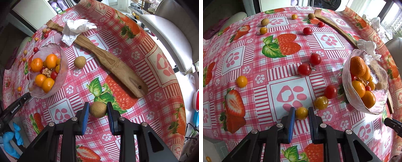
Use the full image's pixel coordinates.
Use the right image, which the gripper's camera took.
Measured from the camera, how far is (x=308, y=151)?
0.333 ft

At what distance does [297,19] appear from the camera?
227mm

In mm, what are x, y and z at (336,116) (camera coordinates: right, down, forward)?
(60, 62, 129)

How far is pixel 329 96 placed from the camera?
0.128 meters

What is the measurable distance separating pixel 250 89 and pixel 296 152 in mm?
134

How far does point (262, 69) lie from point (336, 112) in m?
0.159

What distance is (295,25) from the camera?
0.208m

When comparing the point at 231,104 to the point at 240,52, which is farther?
the point at 240,52

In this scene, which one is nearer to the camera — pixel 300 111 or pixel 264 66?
pixel 300 111

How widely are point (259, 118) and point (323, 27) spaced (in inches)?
11.35

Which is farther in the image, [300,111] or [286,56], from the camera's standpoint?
[286,56]

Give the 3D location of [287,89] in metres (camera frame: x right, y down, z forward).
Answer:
(-0.024, 0.014, 0.137)

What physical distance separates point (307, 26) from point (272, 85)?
0.642ft

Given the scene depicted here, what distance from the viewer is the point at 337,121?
125 mm

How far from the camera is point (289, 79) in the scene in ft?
0.474

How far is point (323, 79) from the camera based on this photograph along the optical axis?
152mm

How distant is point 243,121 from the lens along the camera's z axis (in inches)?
4.22

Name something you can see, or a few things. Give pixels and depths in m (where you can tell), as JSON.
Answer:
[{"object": "small yellow tomato", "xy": [301, 112], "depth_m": 0.106}, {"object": "glass bowl", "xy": [380, 82]}]
